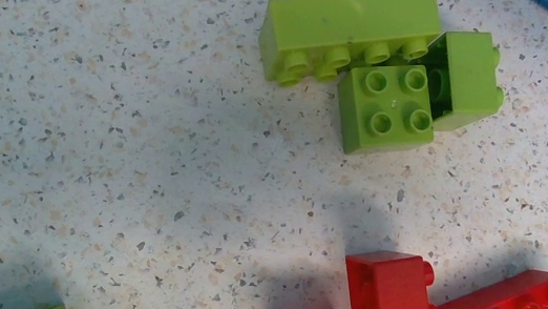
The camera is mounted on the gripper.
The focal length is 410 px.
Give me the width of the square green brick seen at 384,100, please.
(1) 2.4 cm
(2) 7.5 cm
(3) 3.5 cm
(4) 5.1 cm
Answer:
3
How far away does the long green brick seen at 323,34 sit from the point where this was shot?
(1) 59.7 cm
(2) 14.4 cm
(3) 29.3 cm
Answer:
2
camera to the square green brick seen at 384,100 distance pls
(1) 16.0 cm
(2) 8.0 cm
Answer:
1
